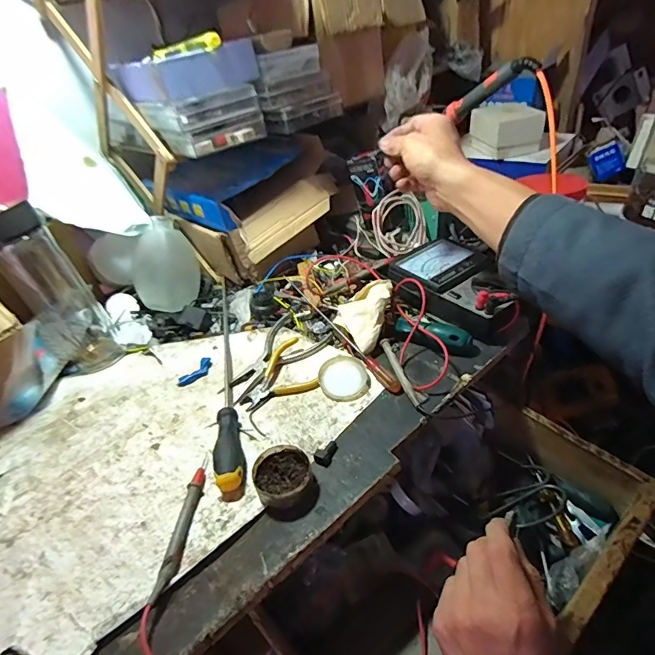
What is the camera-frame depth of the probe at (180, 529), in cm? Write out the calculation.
Opposite edges: (203, 467), (154, 607)
Actual span across the view ≈ 13.4 cm
Span in pixels = sqrt((203 - 154)^2 + (607 - 467)^2) = 148 px
Focal length ≈ 440 px
Depth = focal length * actual span / span in pixels = 440 * 13.4 / 148 = 39.8 cm
